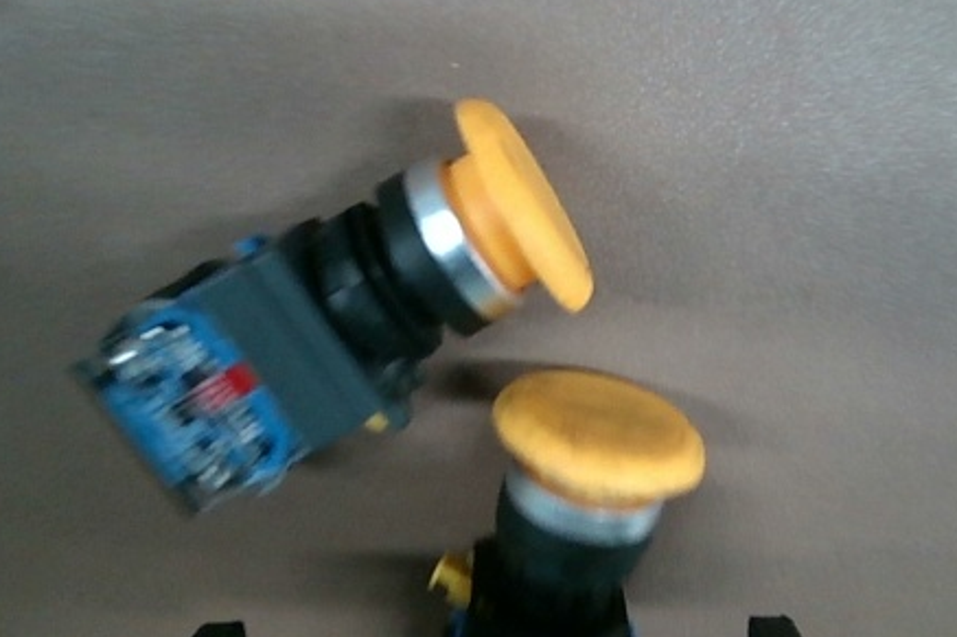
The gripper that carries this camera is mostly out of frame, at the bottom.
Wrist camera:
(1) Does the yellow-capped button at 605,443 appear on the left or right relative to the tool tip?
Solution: right
